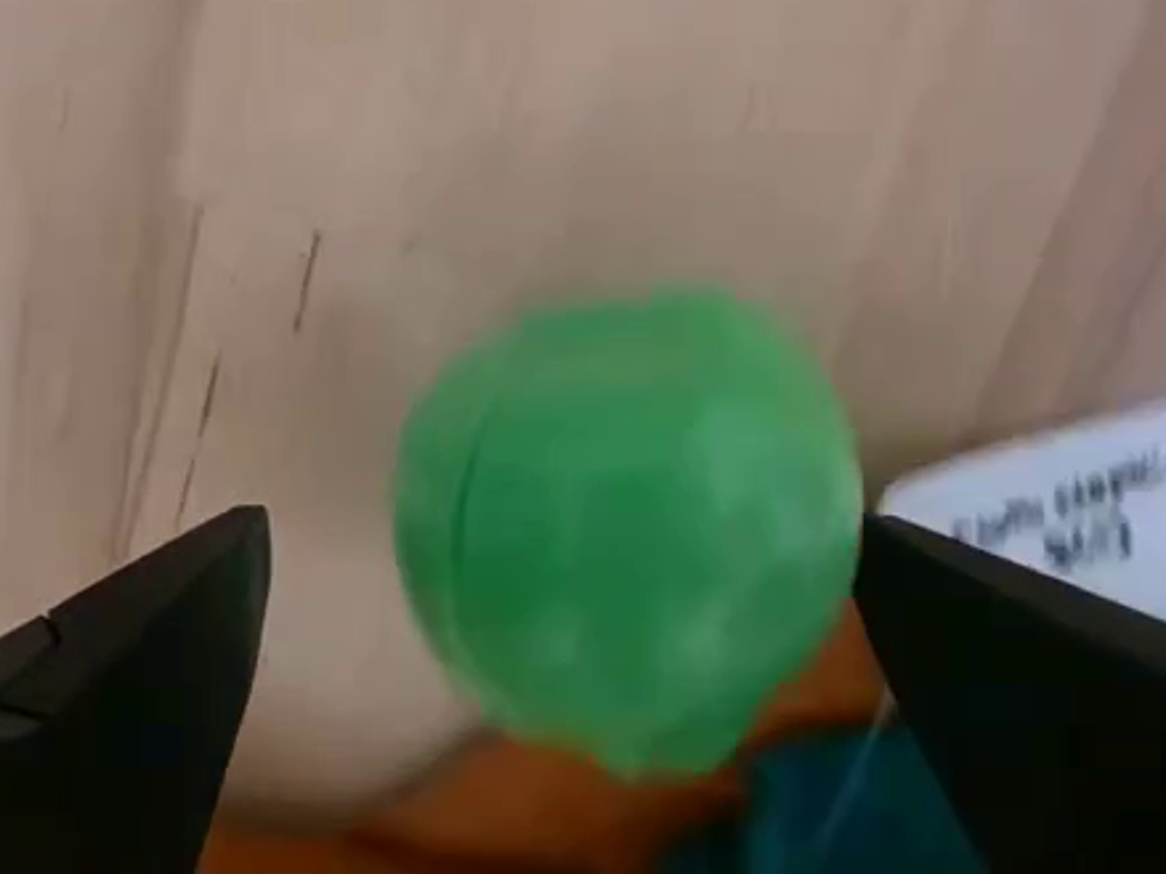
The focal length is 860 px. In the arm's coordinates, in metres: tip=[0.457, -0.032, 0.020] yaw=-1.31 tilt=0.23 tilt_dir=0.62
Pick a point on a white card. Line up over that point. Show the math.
White card: pixel (1098, 500)
Where the gripper would land: (556, 547)
Offset right in the picture ≈ 0.073 m
Offset up in the picture ≈ 0.003 m
Picture right, in the arm's axes = (cos(yaw), sin(yaw)) = (cos(-1.31), sin(-1.31)) = (0.258, -0.966)
Picture up, in the arm's axes = (-sin(yaw), cos(yaw)) = (0.966, 0.258)
Move = offset right * picture right + offset up * picture up = 0.073 * (0.258, -0.966) + 0.003 * (0.966, 0.258) = (0.022, -0.070) m
Goal = tip + move = (0.457, -0.032) + (0.022, -0.070) = (0.479, -0.102) m
Distance to move = sqrt(0.022^2 + (-0.070)^2) = 0.073 m
Lined up to begin with (within 0.02 m)? 0.073 >= 0.02, so no
